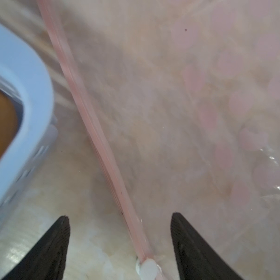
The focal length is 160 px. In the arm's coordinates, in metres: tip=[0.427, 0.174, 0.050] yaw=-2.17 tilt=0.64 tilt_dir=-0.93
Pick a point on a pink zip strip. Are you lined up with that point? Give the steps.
Pink zip strip: at (95, 135)
Where the gripper would land, going straight down: (112, 207)
Error right in the picture ≈ -0.015 m
Error up in the picture ≈ 0.054 m
Picture right, in the arm's axes = (cos(yaw), sin(yaw)) = (cos(-2.17), sin(-2.17)) = (-0.564, -0.826)
Picture up, in the arm's axes = (-sin(yaw), cos(yaw)) = (0.826, -0.564)
Move = error right · picture right + error up · picture up = -0.015 · (-0.564, -0.826) + 0.054 · (0.826, -0.564) = (0.053, -0.018) m
Goal = tip + move = (0.427, 0.174) + (0.053, -0.018) = (0.480, 0.156) m
Length of the move = √(0.053² + (-0.018)²) = 0.056 m
Lined up (within 0.02 m)? 0.056 ≥ 0.02, so no
